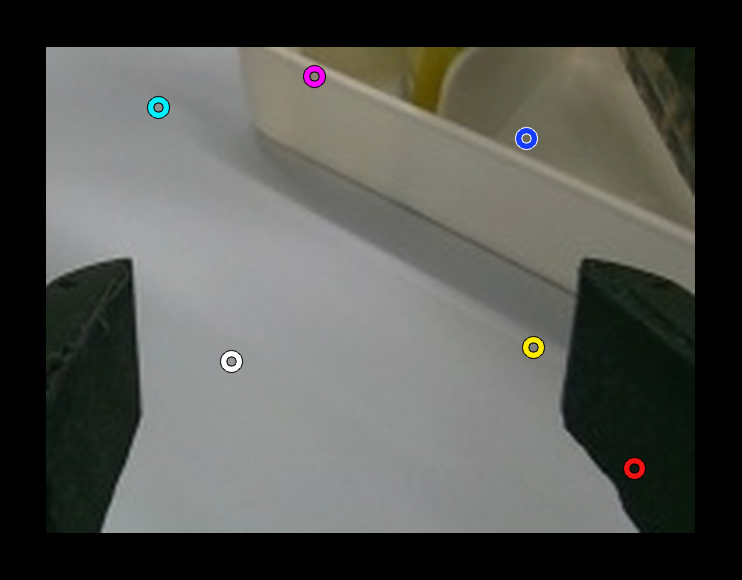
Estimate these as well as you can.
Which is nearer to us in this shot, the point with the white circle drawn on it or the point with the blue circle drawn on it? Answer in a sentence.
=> It's the point with the white circle drawn on it.
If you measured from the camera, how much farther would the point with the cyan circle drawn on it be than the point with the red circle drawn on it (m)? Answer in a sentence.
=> Depth difference is 0.203 metres.
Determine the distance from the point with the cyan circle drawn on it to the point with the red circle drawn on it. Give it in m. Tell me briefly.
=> Somewhere around 0.251 metres.
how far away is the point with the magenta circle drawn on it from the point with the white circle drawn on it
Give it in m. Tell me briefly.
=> Close to 0.092 metres.
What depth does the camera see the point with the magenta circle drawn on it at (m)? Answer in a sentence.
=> That's 0.233 metres.
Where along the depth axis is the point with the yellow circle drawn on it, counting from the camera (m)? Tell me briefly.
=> 0.235 metres.
